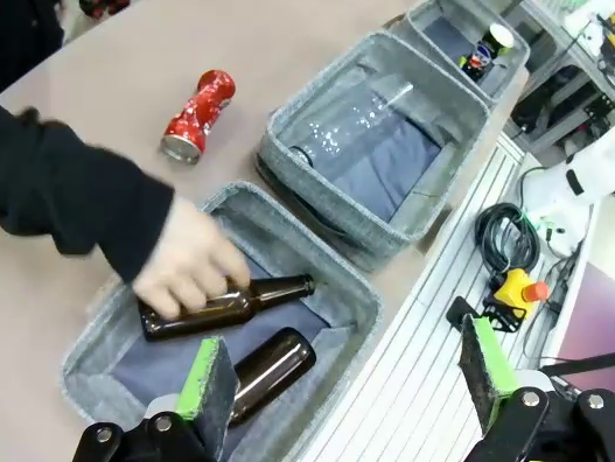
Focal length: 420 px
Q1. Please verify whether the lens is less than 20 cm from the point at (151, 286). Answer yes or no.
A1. No.

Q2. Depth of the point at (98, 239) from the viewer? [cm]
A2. About 31.6 cm.

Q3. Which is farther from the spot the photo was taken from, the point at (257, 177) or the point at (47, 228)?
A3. The point at (257, 177).

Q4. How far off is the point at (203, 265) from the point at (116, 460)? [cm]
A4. About 28.7 cm.

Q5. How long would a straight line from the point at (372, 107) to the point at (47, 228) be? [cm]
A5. About 41.1 cm.

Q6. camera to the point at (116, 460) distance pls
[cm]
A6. About 8.4 cm.

